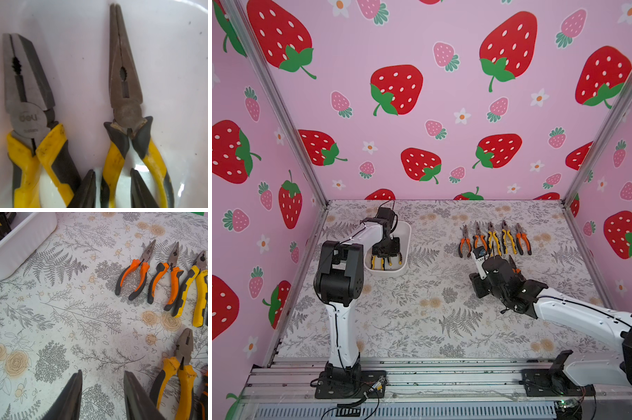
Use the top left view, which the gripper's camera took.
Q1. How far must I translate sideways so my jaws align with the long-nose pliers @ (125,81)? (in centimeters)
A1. right 0.5 cm

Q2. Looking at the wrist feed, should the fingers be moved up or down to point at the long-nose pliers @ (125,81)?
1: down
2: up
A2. 2: up

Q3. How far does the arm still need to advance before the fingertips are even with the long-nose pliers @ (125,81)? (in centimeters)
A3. 0.9 cm

